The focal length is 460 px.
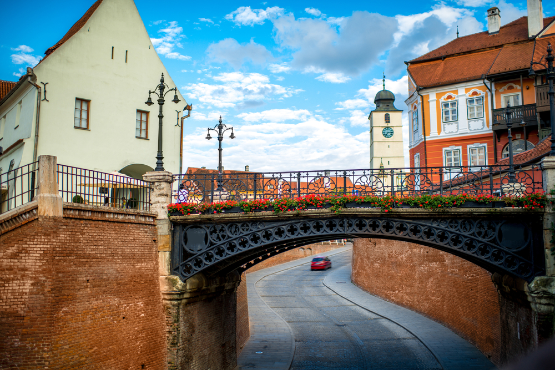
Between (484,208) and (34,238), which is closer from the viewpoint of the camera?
(34,238)

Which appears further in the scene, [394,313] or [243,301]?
[394,313]

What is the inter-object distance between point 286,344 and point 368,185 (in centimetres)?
1048

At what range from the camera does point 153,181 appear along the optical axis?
14016 millimetres

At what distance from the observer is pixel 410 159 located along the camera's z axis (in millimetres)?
34875

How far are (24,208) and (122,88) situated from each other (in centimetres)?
1303

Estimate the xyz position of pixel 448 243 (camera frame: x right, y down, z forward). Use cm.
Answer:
(485, 167, 1314)

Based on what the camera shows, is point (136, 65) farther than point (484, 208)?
Yes

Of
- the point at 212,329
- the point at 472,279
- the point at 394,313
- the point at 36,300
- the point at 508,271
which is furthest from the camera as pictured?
the point at 394,313

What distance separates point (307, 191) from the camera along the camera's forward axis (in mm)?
14086

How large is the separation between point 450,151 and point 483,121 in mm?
2687

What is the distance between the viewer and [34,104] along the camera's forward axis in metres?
19.1

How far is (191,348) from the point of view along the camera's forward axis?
14078 mm

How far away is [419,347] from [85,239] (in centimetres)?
1520

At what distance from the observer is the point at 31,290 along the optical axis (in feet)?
32.2

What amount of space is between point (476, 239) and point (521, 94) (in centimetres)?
1891

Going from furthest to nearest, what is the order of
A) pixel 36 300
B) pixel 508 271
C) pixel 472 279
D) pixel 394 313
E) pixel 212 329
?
pixel 394 313
pixel 472 279
pixel 212 329
pixel 508 271
pixel 36 300

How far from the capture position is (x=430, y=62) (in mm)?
33656

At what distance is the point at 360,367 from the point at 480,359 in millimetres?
4609

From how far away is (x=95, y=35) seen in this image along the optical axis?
835 inches

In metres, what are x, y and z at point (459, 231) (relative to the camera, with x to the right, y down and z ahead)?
(5.10, 1.31, 13.00)

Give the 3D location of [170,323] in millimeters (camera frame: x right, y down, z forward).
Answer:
(-3129, 4027, 13508)

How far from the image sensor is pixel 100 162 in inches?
820
